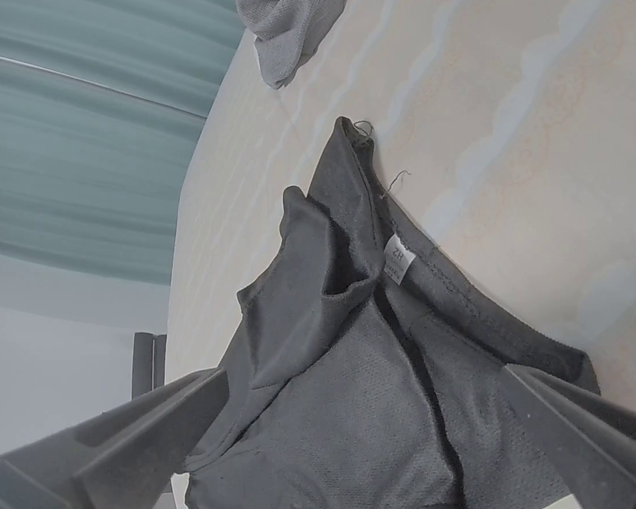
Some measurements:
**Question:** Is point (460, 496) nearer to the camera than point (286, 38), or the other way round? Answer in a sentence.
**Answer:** That would be point (460, 496).

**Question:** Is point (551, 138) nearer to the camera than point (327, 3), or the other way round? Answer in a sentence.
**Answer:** That would be point (551, 138).

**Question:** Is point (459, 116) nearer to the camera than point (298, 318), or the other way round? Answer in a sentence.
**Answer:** That would be point (459, 116).

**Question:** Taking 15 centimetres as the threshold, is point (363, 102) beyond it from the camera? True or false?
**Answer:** True.

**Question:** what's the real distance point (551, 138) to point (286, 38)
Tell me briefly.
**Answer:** Just about 31.1 centimetres.

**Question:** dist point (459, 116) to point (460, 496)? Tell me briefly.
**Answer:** Somewhere around 16.7 centimetres.

